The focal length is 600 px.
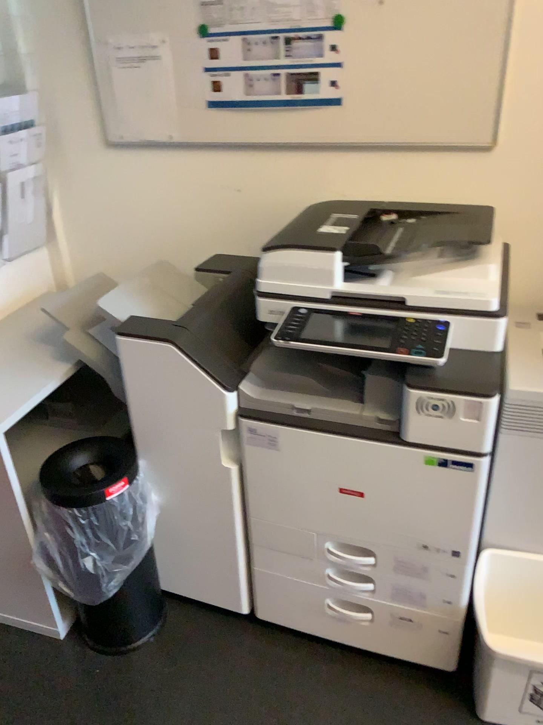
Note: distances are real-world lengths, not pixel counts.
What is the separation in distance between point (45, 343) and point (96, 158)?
65 cm

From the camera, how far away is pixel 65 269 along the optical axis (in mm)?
2230

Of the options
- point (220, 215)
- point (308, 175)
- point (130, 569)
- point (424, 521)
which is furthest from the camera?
point (220, 215)

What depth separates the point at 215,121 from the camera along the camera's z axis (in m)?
1.82

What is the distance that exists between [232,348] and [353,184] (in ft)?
2.14

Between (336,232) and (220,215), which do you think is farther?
(220,215)

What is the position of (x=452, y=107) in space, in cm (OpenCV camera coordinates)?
(49, -66, 161)

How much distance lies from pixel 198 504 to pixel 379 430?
0.59m

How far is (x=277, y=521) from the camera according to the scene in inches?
62.5

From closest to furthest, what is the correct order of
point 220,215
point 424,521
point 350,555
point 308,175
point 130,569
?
point 424,521, point 350,555, point 130,569, point 308,175, point 220,215

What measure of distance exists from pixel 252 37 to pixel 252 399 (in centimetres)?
102

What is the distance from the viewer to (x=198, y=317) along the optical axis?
1558mm

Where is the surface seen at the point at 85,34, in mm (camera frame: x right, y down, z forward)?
(-571, -986, 1846)

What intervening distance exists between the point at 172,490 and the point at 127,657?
1.73 ft

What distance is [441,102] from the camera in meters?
1.61

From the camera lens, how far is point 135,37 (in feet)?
5.83

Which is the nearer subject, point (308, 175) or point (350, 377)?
point (350, 377)

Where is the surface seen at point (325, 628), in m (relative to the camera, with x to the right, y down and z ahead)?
(0.16, 0.78, 1.70)

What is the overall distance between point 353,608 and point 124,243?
1421mm

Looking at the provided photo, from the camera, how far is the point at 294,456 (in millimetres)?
1465

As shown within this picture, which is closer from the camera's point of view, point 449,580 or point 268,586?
point 449,580

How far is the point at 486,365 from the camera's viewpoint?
4.11ft

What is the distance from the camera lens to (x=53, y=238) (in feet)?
7.00
